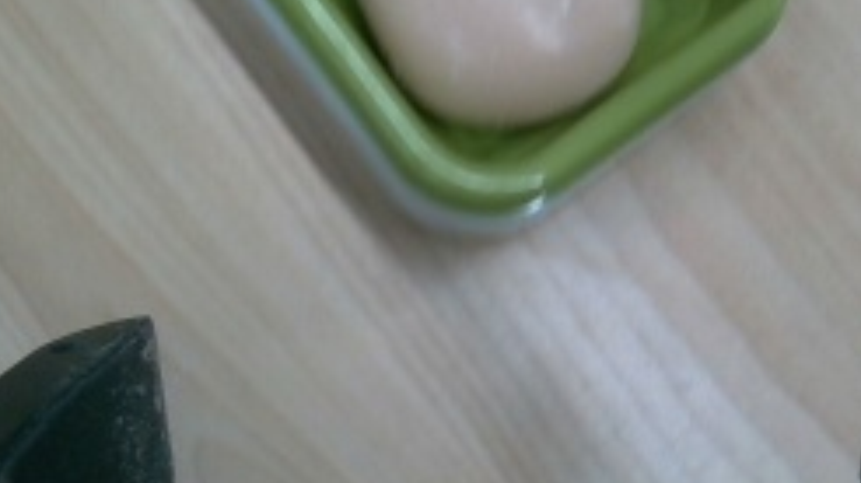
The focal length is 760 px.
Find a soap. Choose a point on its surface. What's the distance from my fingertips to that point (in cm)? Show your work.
Where the fingertips would meet: pixel (534, 369), depth ~ 11.2 cm
Soap: pixel (491, 1), depth ~ 14.4 cm
Forward = object depth - fingertip depth = 14.4 - 11.2 = 3.2 cm
Right of the fingertips ~ -0.6 cm
Down from the fingertips ~ -6.8 cm
Total distance = sqrt(forward**2 + right**2 + down**2) = sqrt(3.2**2 + (-0.6)**2 + (-6.8)**2) = 7.5 cm
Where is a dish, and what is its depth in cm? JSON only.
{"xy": [715, 26], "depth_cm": 14.7}
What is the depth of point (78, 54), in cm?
16.7
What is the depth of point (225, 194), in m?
0.168
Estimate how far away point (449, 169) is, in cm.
13.8
